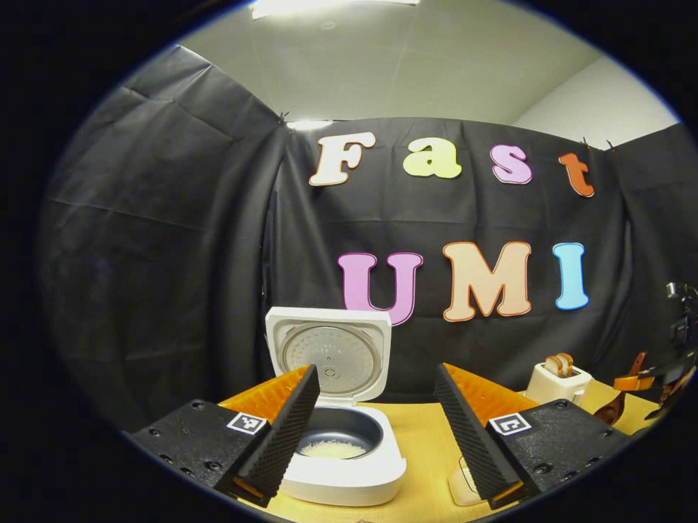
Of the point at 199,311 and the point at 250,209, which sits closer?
the point at 199,311

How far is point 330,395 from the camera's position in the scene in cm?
41.8

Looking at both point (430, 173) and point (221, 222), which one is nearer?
point (221, 222)

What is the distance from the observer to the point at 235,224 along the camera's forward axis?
0.757 meters

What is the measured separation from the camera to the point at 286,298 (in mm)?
850

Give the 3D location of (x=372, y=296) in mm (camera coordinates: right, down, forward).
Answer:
(79, 134, 781)

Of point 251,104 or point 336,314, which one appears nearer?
point 336,314

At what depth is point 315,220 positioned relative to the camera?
0.895 meters

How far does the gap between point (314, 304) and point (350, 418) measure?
53.6cm

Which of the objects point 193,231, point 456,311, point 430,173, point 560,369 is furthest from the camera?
point 430,173

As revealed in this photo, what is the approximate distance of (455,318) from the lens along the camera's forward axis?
67.1cm

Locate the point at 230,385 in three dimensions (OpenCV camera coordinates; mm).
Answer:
(-433, 484, 633)

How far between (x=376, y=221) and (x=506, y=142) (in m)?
0.708

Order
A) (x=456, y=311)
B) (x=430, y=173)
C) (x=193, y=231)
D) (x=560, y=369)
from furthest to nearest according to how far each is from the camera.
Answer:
(x=430, y=173), (x=456, y=311), (x=193, y=231), (x=560, y=369)

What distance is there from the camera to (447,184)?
2.461ft

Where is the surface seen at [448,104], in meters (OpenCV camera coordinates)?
(0.629, -1.224, 1.129)

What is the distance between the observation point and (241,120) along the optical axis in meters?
0.666

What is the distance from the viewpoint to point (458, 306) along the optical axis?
0.673 m

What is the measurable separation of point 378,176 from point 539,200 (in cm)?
64.6

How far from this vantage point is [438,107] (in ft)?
3.778

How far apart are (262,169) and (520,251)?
41.63 inches

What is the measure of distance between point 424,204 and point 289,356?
26.89 inches

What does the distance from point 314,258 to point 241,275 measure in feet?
0.936
